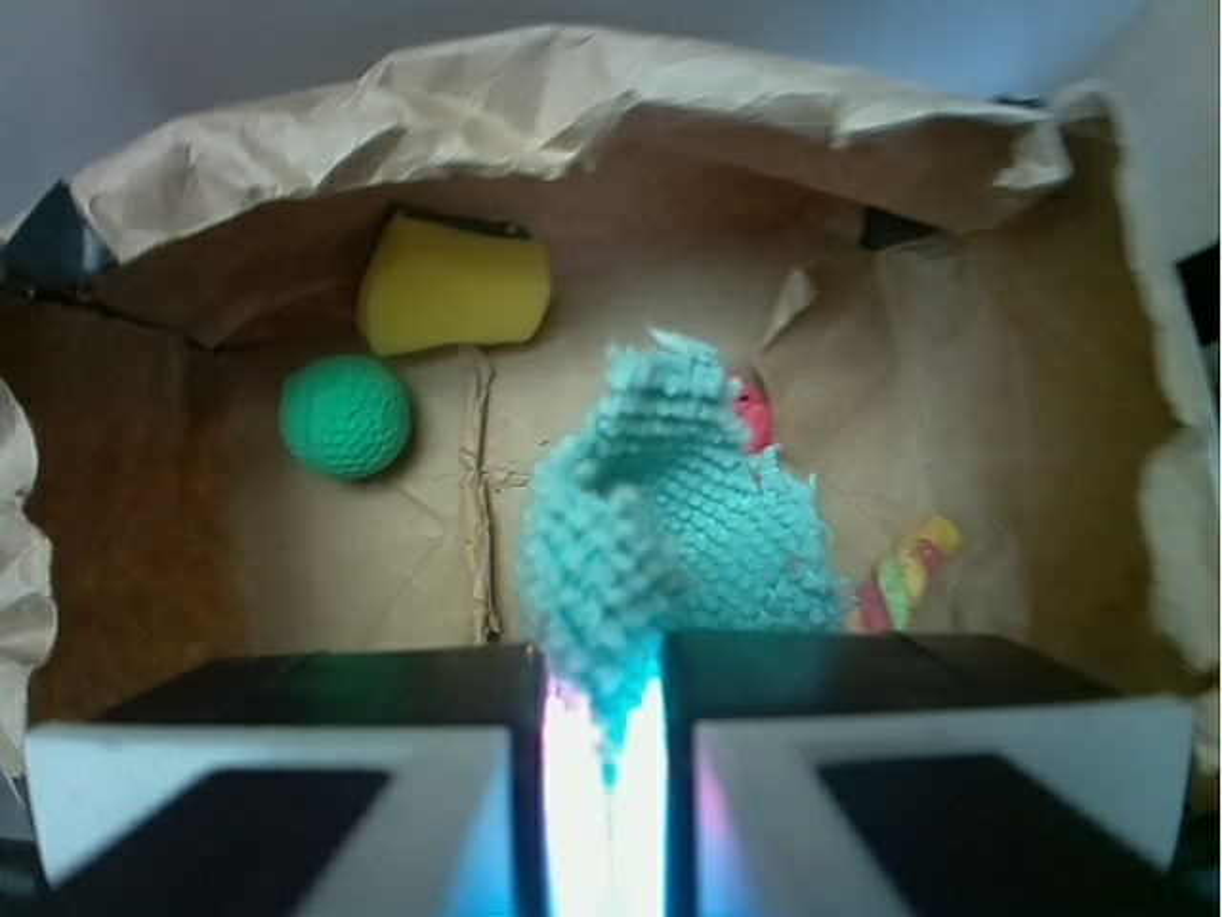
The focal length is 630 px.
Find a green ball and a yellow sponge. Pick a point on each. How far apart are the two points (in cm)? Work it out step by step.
Green ball: pixel (346, 411), depth ≈ 20.2 cm
Yellow sponge: pixel (443, 285), depth ≈ 20.0 cm
Difference across the image ≈ 5.1 cm
Depth difference = 20.2 - 20.0 = 0.2 cm
Straight-line distance = √(difference across the image² + depth difference²) = √(5.1² + 0.2²) = 5.1 cm
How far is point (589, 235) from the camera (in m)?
0.22
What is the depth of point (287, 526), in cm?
22.0
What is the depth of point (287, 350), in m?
0.23
